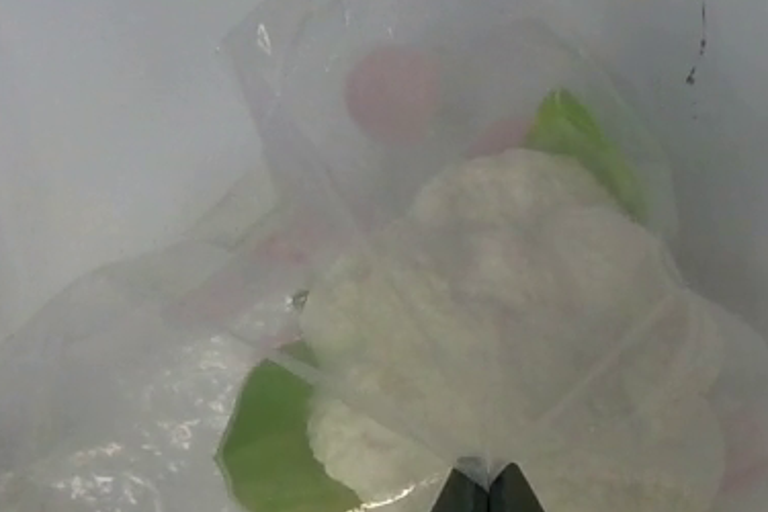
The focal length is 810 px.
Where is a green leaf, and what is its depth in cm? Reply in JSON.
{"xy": [564, 130], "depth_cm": 25.2}
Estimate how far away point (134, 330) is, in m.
0.314
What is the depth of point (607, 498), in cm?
18.8
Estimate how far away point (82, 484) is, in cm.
32.8
